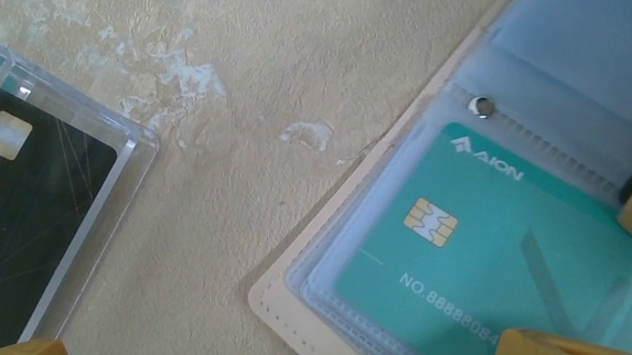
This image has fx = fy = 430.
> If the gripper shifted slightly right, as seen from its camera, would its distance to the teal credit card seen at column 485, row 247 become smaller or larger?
Smaller
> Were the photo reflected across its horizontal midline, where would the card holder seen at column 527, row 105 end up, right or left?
Right
